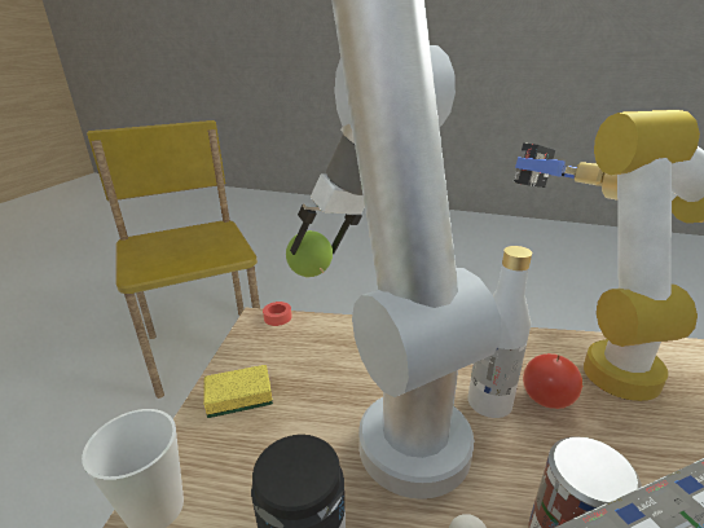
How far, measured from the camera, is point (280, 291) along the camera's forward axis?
2.166m

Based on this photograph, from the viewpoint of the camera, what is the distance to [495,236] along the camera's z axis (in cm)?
272.8

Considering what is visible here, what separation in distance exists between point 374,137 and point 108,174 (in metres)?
1.441

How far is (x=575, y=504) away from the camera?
1.197ft

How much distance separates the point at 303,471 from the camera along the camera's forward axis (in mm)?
342

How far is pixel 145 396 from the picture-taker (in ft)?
5.046

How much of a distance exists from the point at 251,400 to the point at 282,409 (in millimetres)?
44

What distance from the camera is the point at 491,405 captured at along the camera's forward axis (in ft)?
1.858

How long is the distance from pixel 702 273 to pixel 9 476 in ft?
10.014

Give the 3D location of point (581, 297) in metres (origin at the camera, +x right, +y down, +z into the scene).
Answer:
(1.100, 0.160, 2.086)

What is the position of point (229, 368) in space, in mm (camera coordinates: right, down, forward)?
(-189, 162, 670)

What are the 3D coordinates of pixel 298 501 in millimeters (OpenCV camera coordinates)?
(-40, 177, 320)

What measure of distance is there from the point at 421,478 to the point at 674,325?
0.381m

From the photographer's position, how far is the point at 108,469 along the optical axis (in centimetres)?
43.9

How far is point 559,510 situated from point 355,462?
0.742ft

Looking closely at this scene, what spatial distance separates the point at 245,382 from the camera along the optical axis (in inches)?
23.69

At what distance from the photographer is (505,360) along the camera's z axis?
53.0 cm

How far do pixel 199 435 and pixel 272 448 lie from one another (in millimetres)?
241
